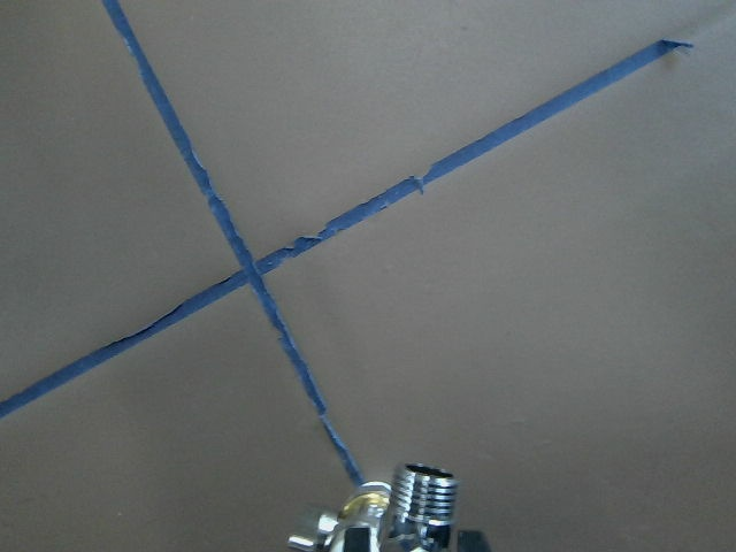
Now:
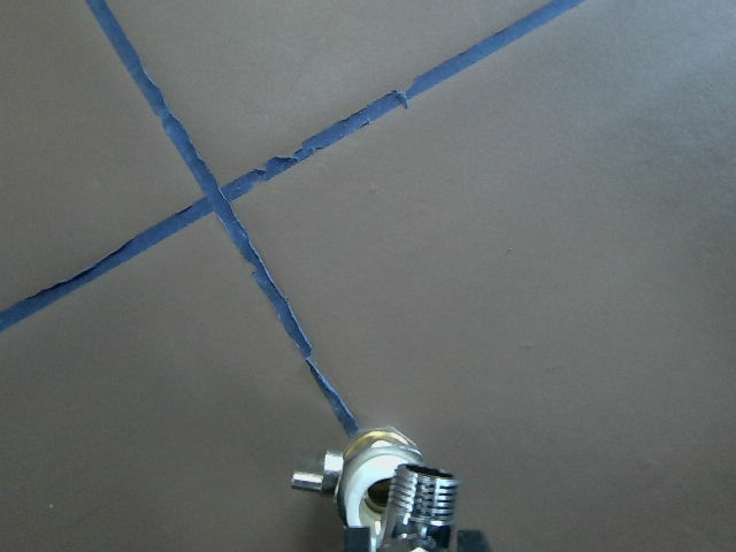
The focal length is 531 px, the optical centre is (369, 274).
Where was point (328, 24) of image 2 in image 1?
[356, 111]
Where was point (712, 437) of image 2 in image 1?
[690, 523]
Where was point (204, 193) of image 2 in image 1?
[241, 267]
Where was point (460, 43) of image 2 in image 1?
[479, 129]
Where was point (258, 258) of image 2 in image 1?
[283, 326]
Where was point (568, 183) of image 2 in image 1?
[573, 271]
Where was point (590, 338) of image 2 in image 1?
[579, 421]
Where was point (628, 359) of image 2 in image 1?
[615, 443]
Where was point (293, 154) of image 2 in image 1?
[318, 234]
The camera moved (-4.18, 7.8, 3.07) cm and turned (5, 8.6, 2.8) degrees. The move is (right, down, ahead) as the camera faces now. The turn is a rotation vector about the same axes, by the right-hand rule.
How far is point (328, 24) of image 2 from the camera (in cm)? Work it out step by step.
Same point in image 1: (356, 111)
Lens distortion: small
With the camera's turn undone = (356, 111) rotated by (-5, -8.6, -2.8) degrees = (270, 161)
Disparity in y = 161 − 24 = 137 px
Pixels from centre = 161 − 274 = -113 px
Depth = (focal length × move down − pixels from centre × move ahead) / disparity = (531 × 7.8 − (-113) × 3.07) / 137 = (4141.8 − (-346.91)) / 137 = 4488.71 / 137 = 32.8 cm
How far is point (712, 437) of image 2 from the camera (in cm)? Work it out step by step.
Same point in image 1: (690, 523)
Lens distortion: small
With the camera's turn undone = (690, 523) rotated by (-5, -8.6, -2.8) degrees = (612, 546)
Disparity in y = 546 − 437 = 109 px
Pixels from centre = 546 − 274 = 272 px
Depth = (focal length × move down − pixels from centre × move ahead) / disparity = (531 × 7.8 − 272 × 3.07) / 109 = (4141.8 − 835.04) / 109 = 3306.76 / 109 = 30.3 cm
